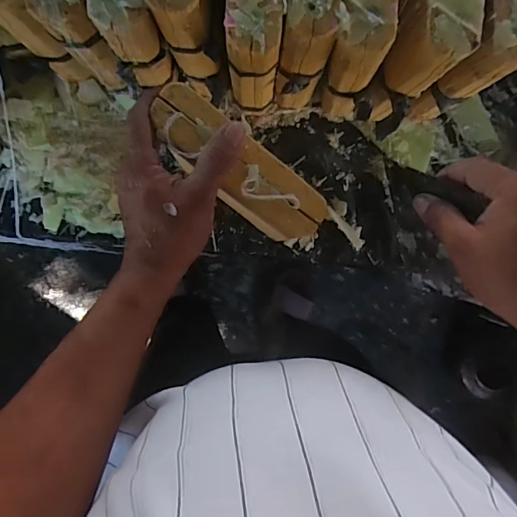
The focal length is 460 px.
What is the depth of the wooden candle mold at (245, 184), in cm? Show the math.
Edges: (153, 100), (315, 234)
Physical span ≈ 17.0 cm
Span in the image = √((315 - 153)² + (234 - 100)²) = 210 px
Depth = focal length · physical span / span in the image = 460 · 17.0 / 210 = 37.2 cm
